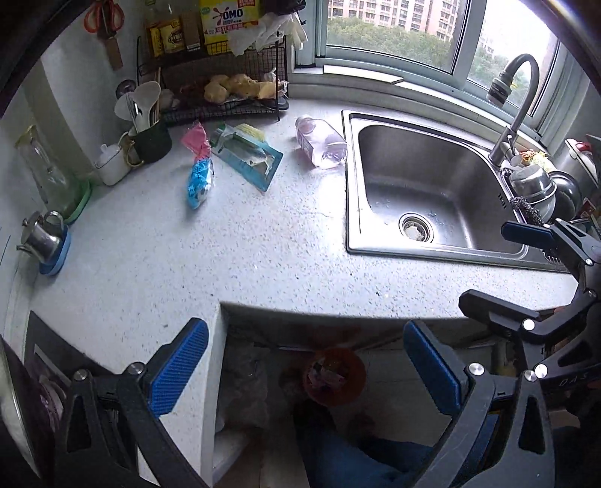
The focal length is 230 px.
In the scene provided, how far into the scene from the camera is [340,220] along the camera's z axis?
1.055 ft

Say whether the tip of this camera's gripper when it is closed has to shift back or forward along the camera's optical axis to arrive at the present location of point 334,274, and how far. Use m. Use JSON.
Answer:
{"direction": "forward", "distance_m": 0.151}

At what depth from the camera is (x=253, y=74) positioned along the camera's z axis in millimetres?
428

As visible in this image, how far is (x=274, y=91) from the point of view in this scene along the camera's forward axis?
1.369 ft

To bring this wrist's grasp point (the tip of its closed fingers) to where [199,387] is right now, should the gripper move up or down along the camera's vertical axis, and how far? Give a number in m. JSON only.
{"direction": "down", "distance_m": 0.120}

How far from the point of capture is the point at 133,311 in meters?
0.248

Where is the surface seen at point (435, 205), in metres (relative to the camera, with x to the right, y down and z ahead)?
(0.381, -0.135, 0.586)

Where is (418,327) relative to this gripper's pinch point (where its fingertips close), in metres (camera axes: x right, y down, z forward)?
(0.052, 0.000, -0.039)

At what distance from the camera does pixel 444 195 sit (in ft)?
1.967

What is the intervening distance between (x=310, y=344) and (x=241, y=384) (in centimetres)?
32.2

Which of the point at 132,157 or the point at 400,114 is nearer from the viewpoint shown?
the point at 132,157

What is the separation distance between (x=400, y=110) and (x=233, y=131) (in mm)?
454

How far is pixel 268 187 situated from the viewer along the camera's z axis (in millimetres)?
352

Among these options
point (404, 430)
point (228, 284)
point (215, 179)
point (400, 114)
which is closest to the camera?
point (228, 284)

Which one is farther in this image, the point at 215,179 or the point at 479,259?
the point at 215,179

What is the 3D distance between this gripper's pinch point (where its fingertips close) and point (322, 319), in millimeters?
143

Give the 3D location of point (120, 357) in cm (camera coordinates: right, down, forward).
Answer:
(-25.3, 14.4, 21.4)

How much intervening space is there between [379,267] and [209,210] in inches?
10.29

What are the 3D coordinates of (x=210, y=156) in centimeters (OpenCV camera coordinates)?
(-18.5, -18.8, 39.8)

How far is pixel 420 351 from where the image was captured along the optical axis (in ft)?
0.279

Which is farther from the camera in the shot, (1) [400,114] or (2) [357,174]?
(1) [400,114]

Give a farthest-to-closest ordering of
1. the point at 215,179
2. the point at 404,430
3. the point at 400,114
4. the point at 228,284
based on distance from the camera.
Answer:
the point at 404,430
the point at 400,114
the point at 215,179
the point at 228,284

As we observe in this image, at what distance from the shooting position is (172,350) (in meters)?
0.075

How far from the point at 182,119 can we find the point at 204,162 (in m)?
0.246

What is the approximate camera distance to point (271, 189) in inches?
13.78

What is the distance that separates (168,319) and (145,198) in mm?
244

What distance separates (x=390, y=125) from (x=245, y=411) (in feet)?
3.253
